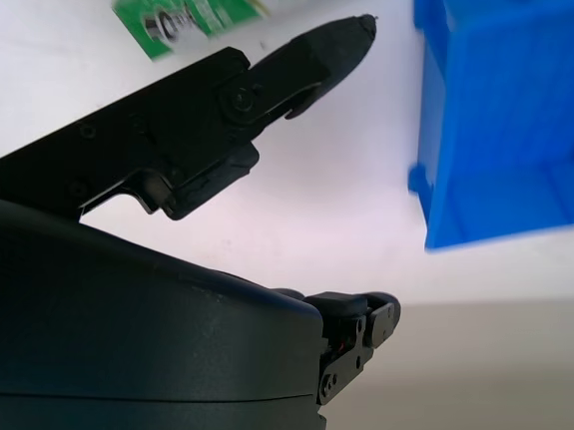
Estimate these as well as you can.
Measured from the camera, the spot at pixel [228, 264] sits behind the spot at pixel [104, 77] by 9 inches.
Comparing the spot at pixel [182, 52] with the spot at pixel [483, 239], the object at greater depth is the spot at pixel [483, 239].
In the depth comparison of the spot at pixel [53, 58] and the spot at pixel [264, 265], the closer one is the spot at pixel [53, 58].
The spot at pixel [228, 264] lies at a distance from the spot at pixel [523, 274] of about 17 inches.
Going straight from the spot at pixel [104, 77] to the spot at pixel [264, 265] covers 12 inches.
Seen from the camera, the spot at pixel [523, 274] lies at a depth of 23 inches.
